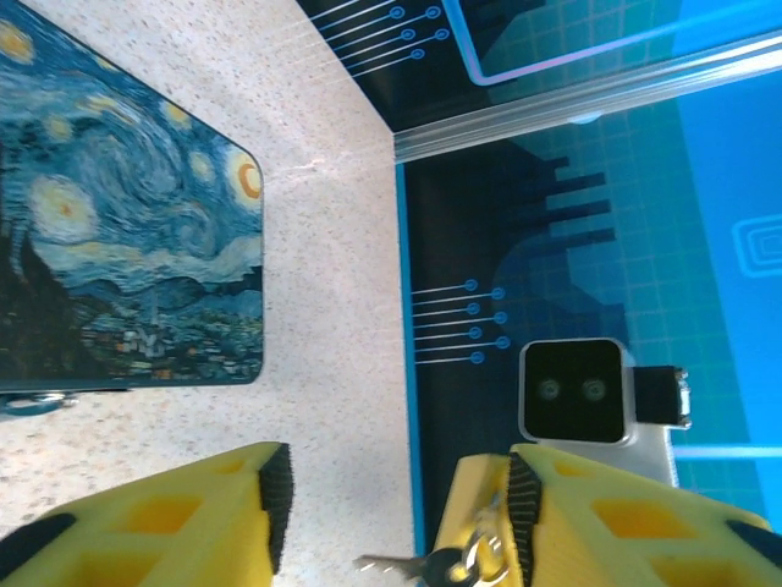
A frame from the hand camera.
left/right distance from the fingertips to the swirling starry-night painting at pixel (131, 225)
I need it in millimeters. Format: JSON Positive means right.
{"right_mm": -106}

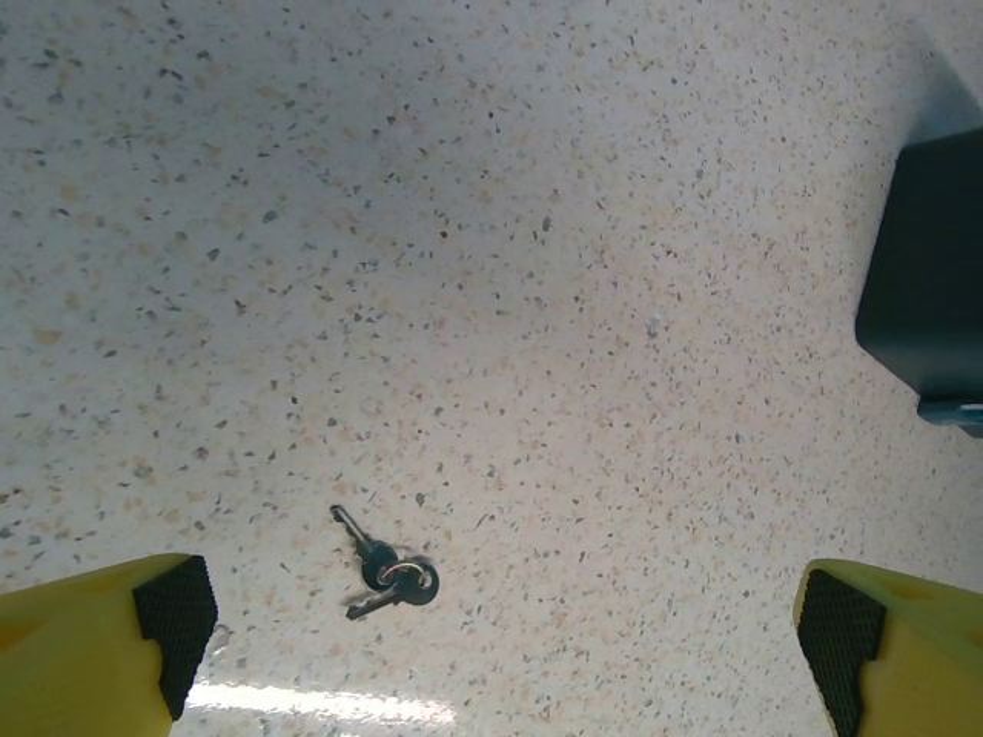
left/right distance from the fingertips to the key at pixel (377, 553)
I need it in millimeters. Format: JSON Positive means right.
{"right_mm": -38}

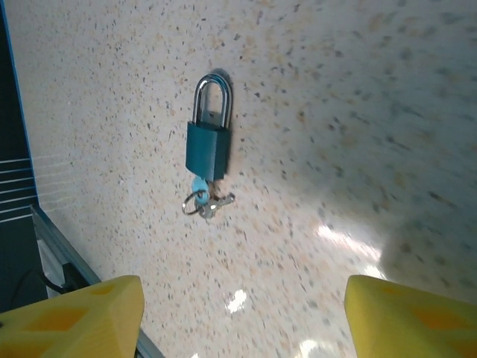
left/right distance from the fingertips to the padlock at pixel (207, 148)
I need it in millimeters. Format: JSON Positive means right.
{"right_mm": -16}

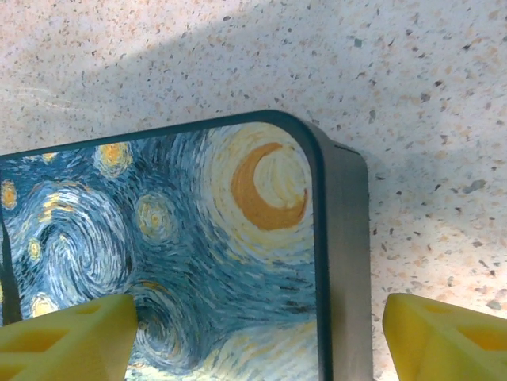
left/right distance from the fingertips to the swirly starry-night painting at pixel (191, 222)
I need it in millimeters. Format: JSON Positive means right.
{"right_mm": -18}

